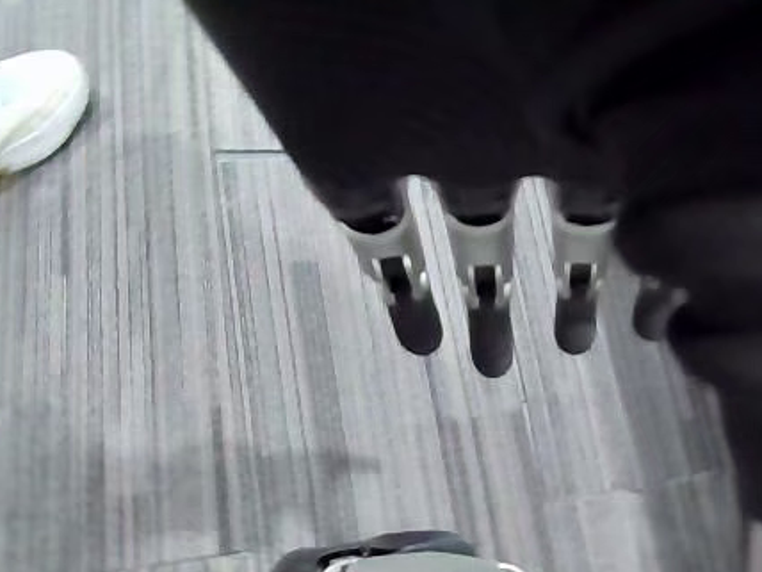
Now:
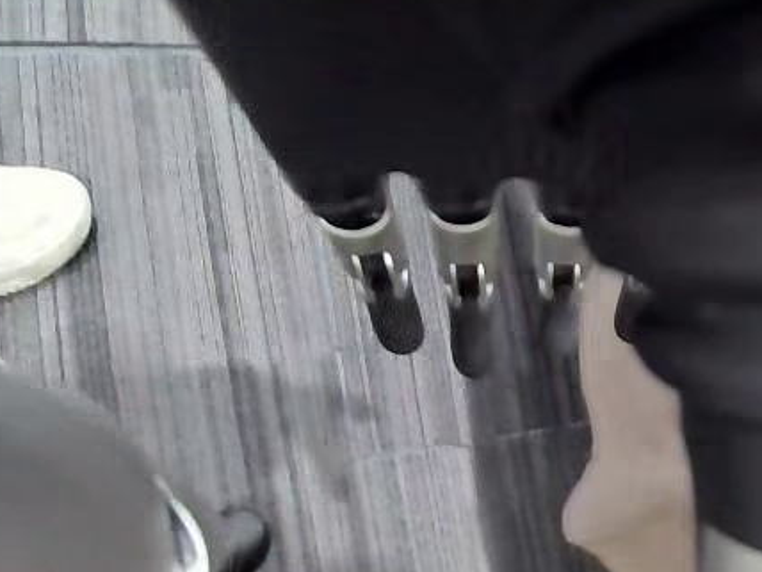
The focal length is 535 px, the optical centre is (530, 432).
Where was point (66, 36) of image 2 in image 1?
hidden
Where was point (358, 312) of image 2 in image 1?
[565, 387]
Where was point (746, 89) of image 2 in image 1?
on the gripper
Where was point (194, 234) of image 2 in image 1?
hidden
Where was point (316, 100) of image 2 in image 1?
on the gripper
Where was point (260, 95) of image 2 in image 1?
on the gripper
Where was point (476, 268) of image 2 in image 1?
on the gripper
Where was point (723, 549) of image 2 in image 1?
on the gripper
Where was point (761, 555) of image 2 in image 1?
on the gripper
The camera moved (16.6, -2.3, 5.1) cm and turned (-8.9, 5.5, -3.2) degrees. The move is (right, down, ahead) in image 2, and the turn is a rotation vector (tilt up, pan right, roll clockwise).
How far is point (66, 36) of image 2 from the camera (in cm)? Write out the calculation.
In image 1: hidden, so can't triangulate
Depth by eye: about 50.9 cm
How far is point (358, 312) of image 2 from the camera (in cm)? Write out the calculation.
In image 1: (565, 387)
Lens distortion: small
With the camera's turn undone = (565, 387) rotated by (8.9, -5.5, 3.2) degrees = (519, 302)
Shift in x = 519 - 358 = 161 px
Pixels from centre = 519 - 530 = -11 px
Depth = (focal length * move right - pixels from centre * move ahead) / shift = (535 * 16.6 - (-11) * 5.1) / 161 = (8881 - (-56.1)) / 161 = 8937.1 / 161 = 55.5 cm
